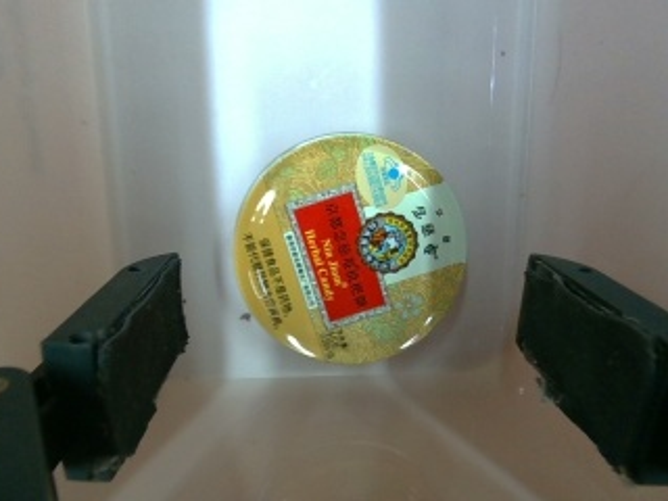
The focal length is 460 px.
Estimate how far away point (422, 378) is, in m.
0.162
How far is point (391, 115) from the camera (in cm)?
15.0
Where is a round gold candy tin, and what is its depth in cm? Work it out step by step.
Position in the image: (349, 247)
Endpoints: (234, 248), (466, 248)
Span in pixels = 466 - 234 = 232 px
Actual span ~ 6.8 cm
Depth = focal length * actual span / span in pixels = 460 * 6.8 / 232 = 13.5 cm
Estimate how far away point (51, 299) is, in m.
0.159
